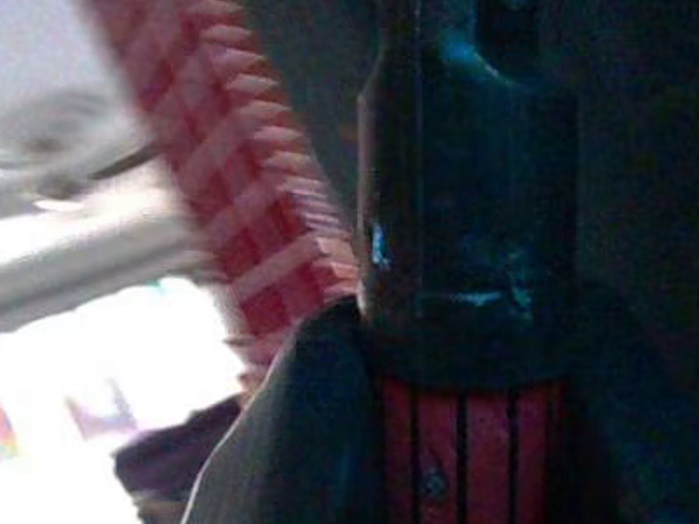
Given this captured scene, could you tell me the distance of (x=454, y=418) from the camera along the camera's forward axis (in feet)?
0.22

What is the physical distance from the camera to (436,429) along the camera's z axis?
0.07 meters

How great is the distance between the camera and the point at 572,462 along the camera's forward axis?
0.07 meters

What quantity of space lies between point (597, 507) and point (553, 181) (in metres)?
0.03

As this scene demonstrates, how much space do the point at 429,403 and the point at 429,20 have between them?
0.04 metres

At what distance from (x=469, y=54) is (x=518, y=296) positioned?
0.02 m

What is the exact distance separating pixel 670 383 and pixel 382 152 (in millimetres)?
34

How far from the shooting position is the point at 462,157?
2.45 inches

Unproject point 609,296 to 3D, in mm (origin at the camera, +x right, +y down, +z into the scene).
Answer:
(28, 4, 74)

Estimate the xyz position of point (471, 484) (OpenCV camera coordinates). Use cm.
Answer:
(1.2, 2.1, 6.7)

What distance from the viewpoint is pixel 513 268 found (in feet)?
0.21

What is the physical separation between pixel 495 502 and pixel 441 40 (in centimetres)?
4.3

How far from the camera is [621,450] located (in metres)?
0.06

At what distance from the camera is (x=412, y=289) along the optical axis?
0.07m

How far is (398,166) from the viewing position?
0.07 m

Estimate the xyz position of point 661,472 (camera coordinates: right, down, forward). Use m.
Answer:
(0.026, 0.017, 0.056)

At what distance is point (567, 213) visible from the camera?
0.215 feet
